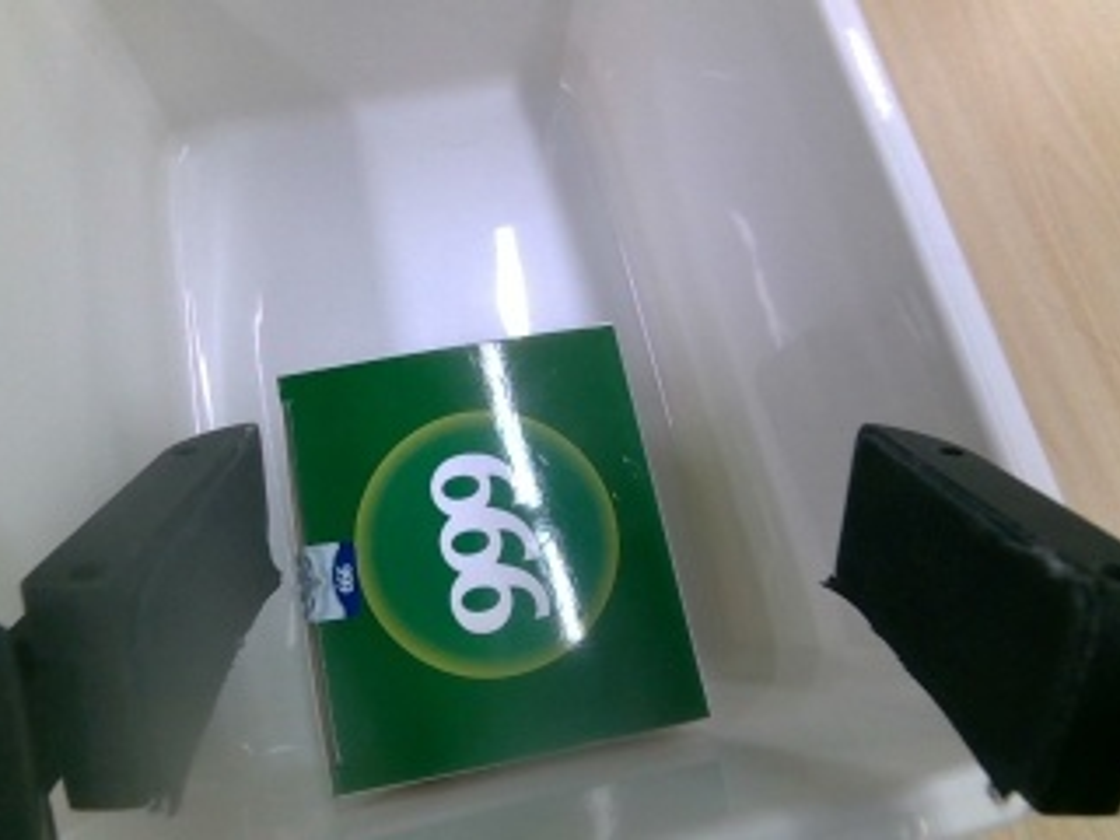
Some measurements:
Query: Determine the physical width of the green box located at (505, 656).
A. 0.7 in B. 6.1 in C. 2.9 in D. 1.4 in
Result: C
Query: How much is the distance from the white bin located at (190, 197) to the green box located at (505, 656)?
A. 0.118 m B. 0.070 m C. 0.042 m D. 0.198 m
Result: D
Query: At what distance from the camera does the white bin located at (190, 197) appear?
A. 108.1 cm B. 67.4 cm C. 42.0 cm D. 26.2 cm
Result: D
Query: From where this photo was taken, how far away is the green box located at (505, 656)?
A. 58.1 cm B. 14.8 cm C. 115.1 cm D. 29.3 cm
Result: B
